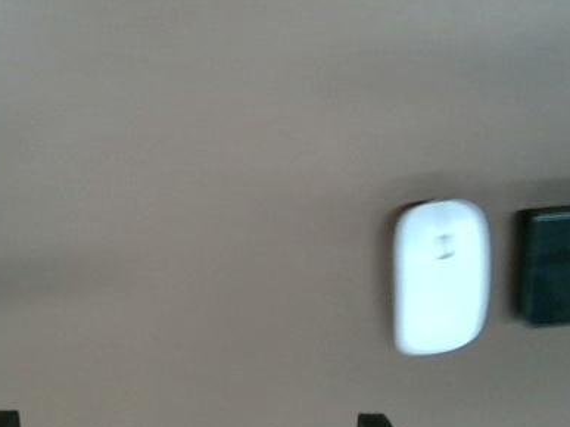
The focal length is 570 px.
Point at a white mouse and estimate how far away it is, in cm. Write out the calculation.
Position in the image: (444, 240)
Edge pixels: (395, 277), (489, 277)
Apparent size = 489 − 395 = 94 px
Physical size ≈ 6.3 cm
Distance = focal length × physical size / apparent size = 570 × 6.3 / 94 = 38.2 cm
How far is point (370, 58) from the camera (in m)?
0.351
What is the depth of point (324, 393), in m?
0.425
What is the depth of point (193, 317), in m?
0.402
